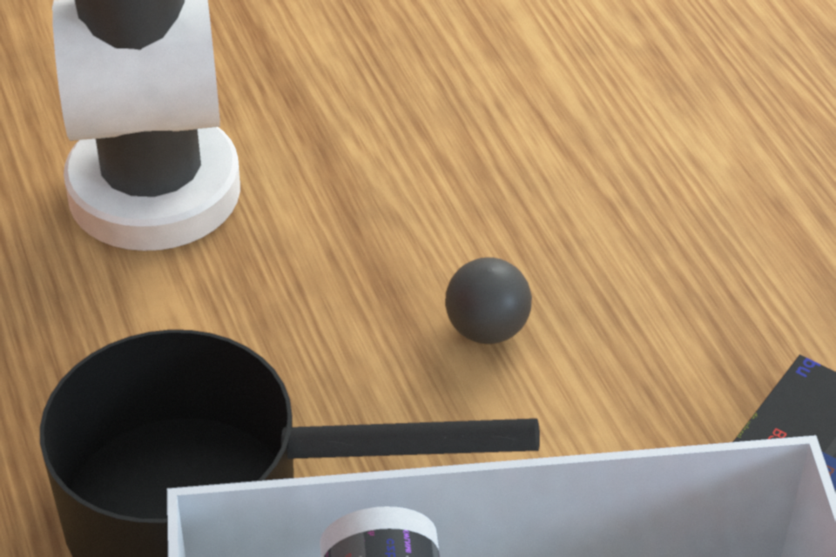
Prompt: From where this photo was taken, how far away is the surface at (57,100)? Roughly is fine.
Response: 1.6 m

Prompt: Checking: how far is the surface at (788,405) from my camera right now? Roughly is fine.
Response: 1.3 m

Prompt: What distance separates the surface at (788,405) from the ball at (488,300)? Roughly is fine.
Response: 0.2 m

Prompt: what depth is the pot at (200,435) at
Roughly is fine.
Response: 1.3 m

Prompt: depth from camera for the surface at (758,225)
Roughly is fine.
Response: 1.5 m

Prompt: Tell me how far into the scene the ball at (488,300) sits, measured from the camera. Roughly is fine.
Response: 1.4 m

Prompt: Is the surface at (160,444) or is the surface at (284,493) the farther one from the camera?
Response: The surface at (160,444)

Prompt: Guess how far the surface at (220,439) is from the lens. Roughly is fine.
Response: 1.3 m

